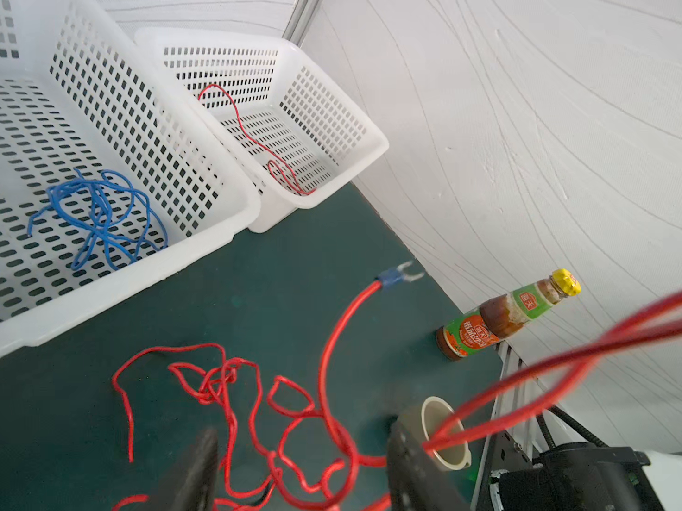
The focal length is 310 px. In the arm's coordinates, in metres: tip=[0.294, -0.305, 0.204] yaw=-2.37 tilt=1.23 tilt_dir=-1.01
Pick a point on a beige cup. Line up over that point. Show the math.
Beige cup: at (422, 419)
Where the gripper would land: (158, 509)
Error right in the picture ≈ 0.232 m
Error up in the picture ≈ 0.073 m
Picture right, in the arm's axes = (cos(yaw), sin(yaw)) = (cos(-2.37), sin(-2.37)) = (-0.717, -0.697)
Picture up, in the arm's axes = (-sin(yaw), cos(yaw)) = (0.697, -0.717)
Move = error right × picture right + error up × picture up = 0.232 × (-0.717, -0.697) + 0.073 × (0.697, -0.717) = (-0.115, -0.214) m
Goal = tip + move = (0.294, -0.305) + (-0.115, -0.214) = (0.179, -0.519) m
Distance to move = √((-0.115)² + (-0.214)²) = 0.243 m
Lined up before moving (within 0.02 m)? 0.243 ≥ 0.02, so no
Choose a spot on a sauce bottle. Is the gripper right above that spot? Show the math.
Sauce bottle: at (502, 315)
Where the gripper would land: (158, 509)
Error right in the picture ≈ 0.371 m
Error up in the picture ≈ 0.202 m
Picture right, in the arm's axes = (cos(yaw), sin(yaw)) = (cos(-2.37), sin(-2.37)) = (-0.717, -0.697)
Picture up, in the arm's axes = (-sin(yaw), cos(yaw)) = (0.697, -0.717)
Move = error right × picture right + error up × picture up = 0.371 × (-0.717, -0.697) + 0.202 × (0.697, -0.717) = (-0.125, -0.403) m
Goal = tip + move = (0.294, -0.305) + (-0.125, -0.403) = (0.169, -0.708) m
Distance to move = √((-0.125)² + (-0.403)²) = 0.422 m
Lined up (within 0.02 m)? 0.422 ≥ 0.02, so no
